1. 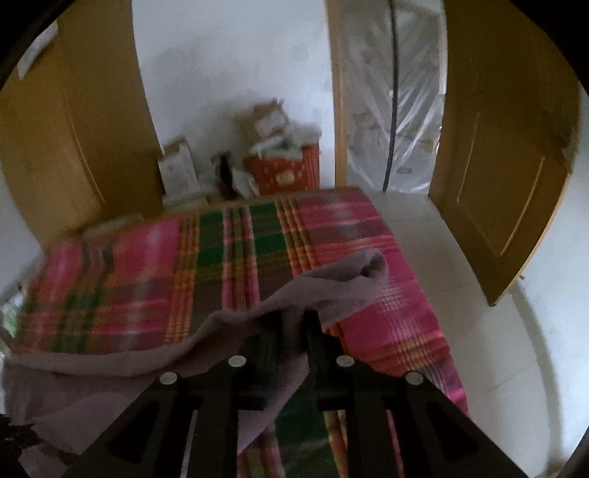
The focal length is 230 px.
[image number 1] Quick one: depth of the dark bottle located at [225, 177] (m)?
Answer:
1.109m.
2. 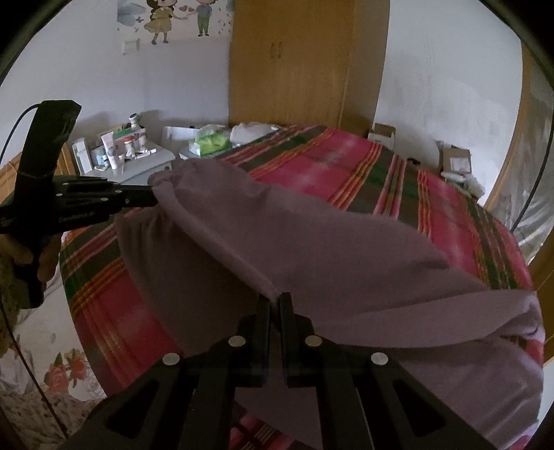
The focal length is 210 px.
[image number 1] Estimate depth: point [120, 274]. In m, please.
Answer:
0.249m.
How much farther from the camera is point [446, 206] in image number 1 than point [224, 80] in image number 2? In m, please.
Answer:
0.176m.
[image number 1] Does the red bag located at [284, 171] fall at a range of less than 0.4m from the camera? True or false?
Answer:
False.
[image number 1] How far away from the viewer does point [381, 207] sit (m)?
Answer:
1.470m.
